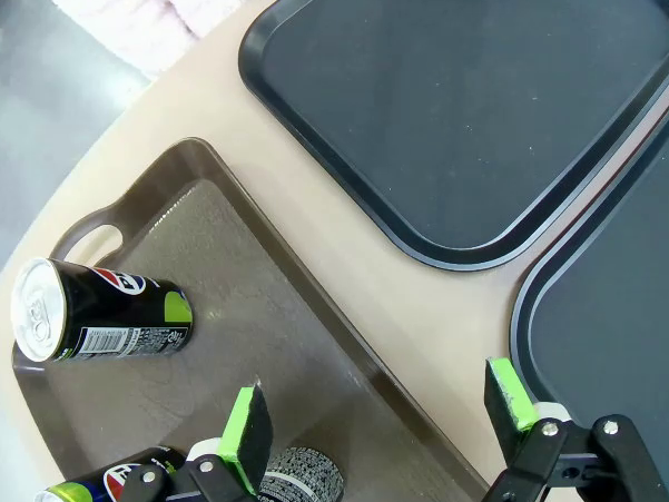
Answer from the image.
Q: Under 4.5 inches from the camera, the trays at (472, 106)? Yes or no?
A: No.
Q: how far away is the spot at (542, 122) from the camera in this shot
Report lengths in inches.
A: Approx. 9.8 inches.
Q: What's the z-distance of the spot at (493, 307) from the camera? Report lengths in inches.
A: Approx. 9.2 inches.
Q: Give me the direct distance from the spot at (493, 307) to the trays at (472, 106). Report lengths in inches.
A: Approx. 5.3 inches.
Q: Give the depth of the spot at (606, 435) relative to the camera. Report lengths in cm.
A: Approx. 7.4 centimeters.
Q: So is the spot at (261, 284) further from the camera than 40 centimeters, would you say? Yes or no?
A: No.
